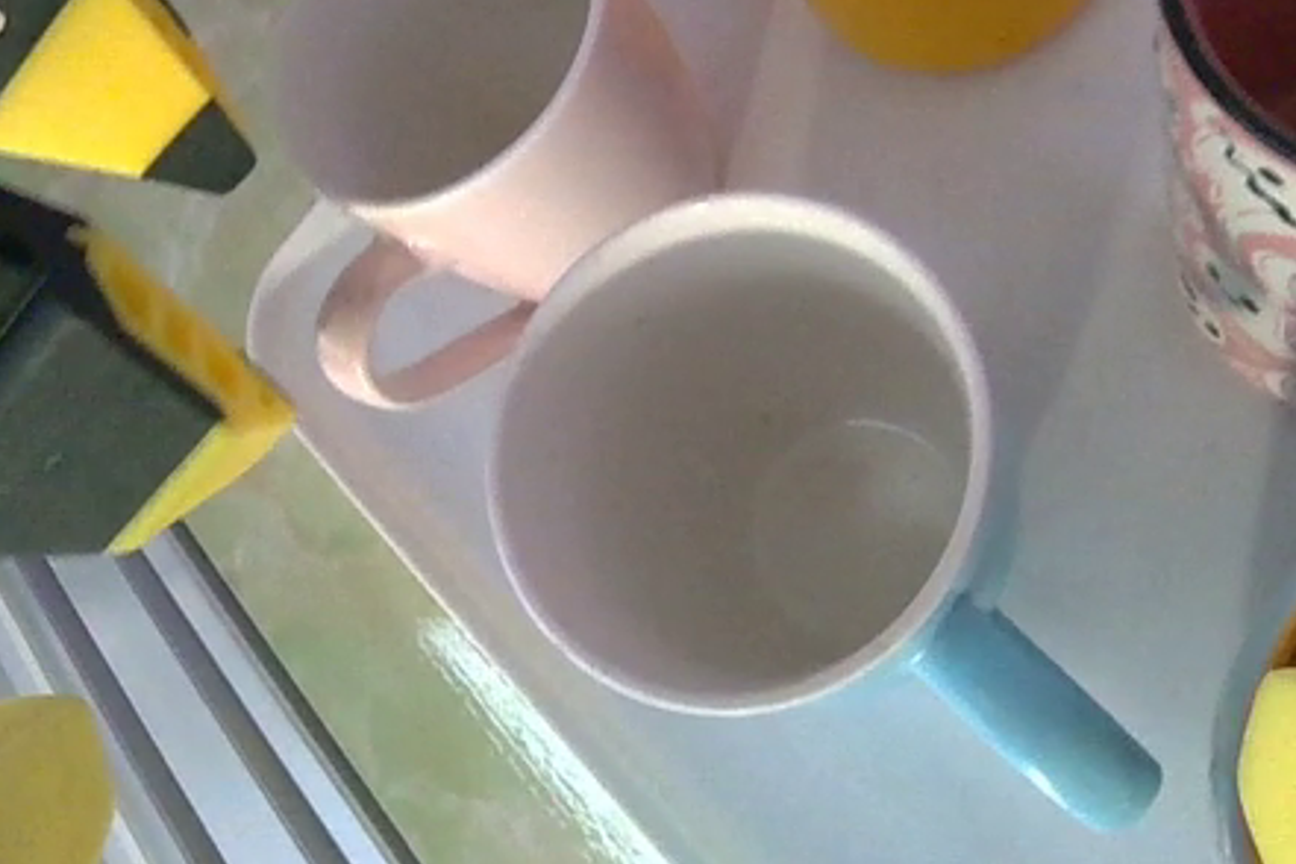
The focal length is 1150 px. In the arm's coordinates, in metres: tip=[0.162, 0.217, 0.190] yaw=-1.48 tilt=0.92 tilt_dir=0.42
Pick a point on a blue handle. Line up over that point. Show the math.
Blue handle: pixel (980, 662)
Going straight down, the gripper lands at: (1002, 768)
Gap right in the picture ≈ 0.012 m
Gap up in the picture ≈ 0.013 m
Picture right, in the arm's axes = (cos(yaw), sin(yaw)) = (cos(-1.48), sin(-1.48)) = (0.091, -0.996)
Picture up, in the arm's axes = (-sin(yaw), cos(yaw)) = (0.996, 0.091)
Move = gap right × picture right + gap up × picture up = 0.012 × (0.091, -0.996) + 0.013 × (0.996, 0.091) = (0.014, -0.011) m
Goal = tip + move = (0.162, 0.217) + (0.014, -0.011) = (0.176, 0.206) m
Distance to move = √(0.014² + (-0.011)²) = 0.018 m
Lined up before moving (within 0.02 m)? 0.018 < 0.02, so yes
